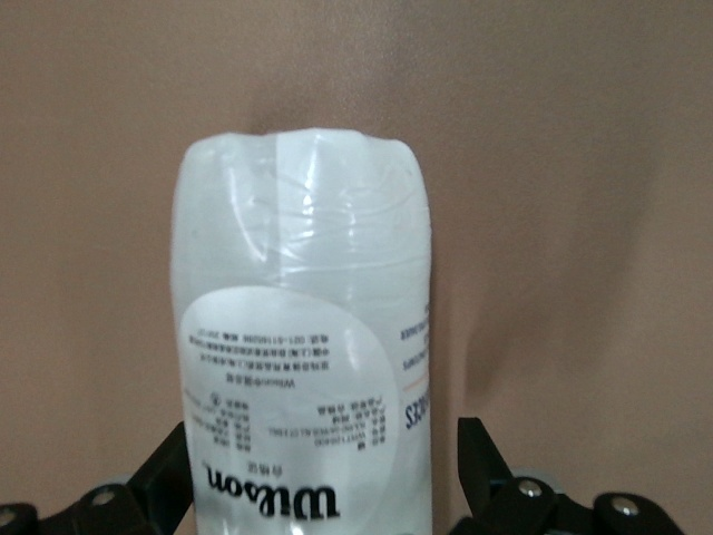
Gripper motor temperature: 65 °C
For this image, determine the depth of the can at (302, 333). (in cm) Reply in plain English. The can at (302, 333) has a depth from the camera of 10.0 cm.
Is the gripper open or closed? It is open.
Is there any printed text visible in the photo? Yes, there is.
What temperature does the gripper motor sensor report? The gripper motor sensor reports 65 °C.
What's the 3D distance the spot at pixel (188, 103) to the can at (302, 333)? (in cm) Reply in plain English. The Euclidean distance from the spot at pixel (188, 103) to the can at (302, 333) measures 11.4 cm.
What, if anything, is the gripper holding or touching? The gripper doesn't appear to be holding anything, though a white wrapped cylinder is between its fingers.
